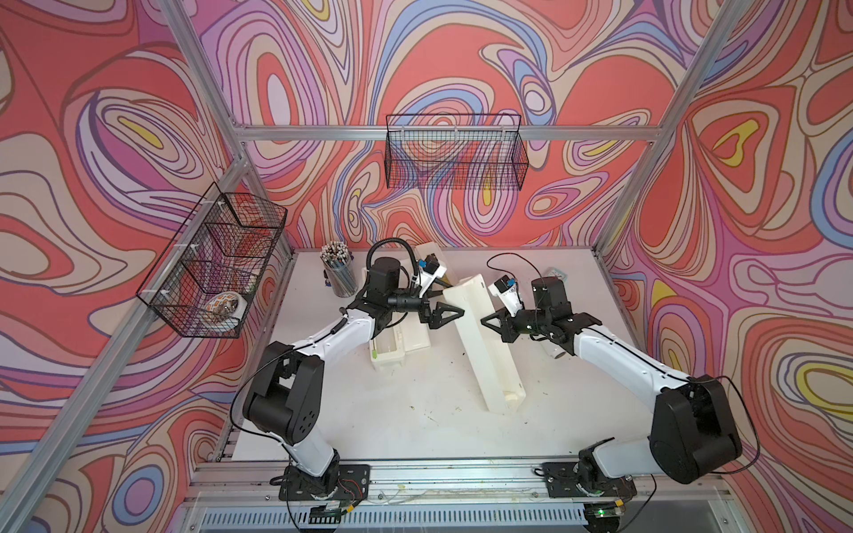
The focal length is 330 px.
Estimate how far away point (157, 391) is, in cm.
67.2
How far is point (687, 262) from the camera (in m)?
0.834
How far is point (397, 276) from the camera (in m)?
0.710
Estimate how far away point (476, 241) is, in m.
1.245
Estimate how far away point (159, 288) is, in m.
0.631
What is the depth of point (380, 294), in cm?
69.9
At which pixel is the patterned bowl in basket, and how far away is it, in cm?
(232, 304), 74.1 cm
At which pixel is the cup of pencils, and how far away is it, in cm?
(336, 257), 95.4 cm
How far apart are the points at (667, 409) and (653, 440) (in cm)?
7.2
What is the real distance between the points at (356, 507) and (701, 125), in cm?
122.0
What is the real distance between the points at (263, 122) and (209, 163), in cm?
18.6
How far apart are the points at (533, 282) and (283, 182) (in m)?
0.828
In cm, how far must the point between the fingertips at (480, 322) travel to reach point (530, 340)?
13.6
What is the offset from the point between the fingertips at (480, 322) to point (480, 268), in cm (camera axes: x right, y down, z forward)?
-1.3, -13.7, -9.3
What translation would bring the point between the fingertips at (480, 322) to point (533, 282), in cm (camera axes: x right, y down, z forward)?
9.6, -10.4, -12.9
